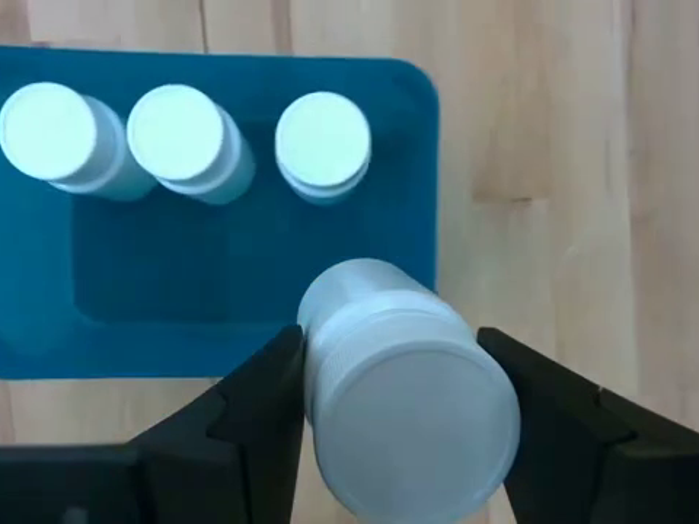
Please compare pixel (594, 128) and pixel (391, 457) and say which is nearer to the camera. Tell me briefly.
Depth-wise, of pixel (594, 128) and pixel (391, 457), the nearer is pixel (391, 457).
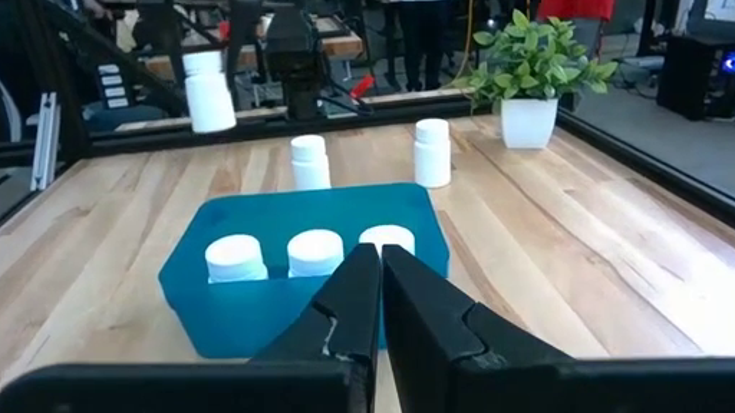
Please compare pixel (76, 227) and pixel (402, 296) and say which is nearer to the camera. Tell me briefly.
Depth-wise, of pixel (76, 227) and pixel (402, 296), the nearer is pixel (402, 296).
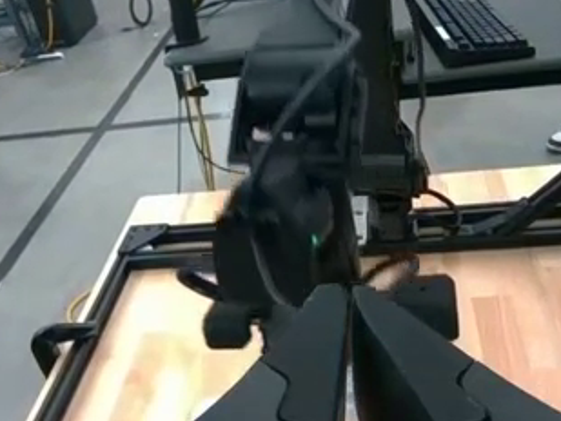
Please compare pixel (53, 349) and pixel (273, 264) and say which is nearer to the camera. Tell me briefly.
Depth-wise, of pixel (53, 349) and pixel (273, 264), the nearer is pixel (273, 264).
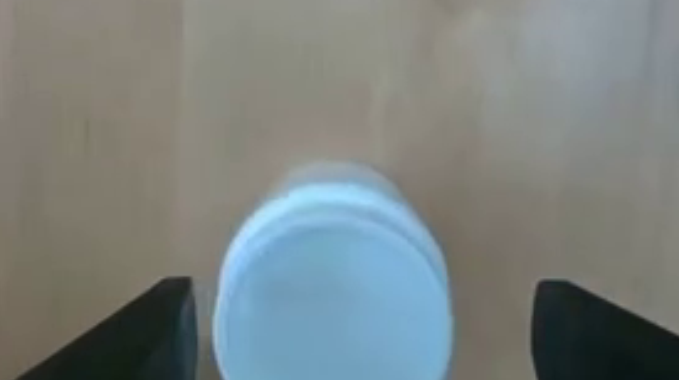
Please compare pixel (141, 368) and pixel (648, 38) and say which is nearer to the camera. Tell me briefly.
Depth-wise, of pixel (141, 368) and pixel (648, 38), the nearer is pixel (141, 368).
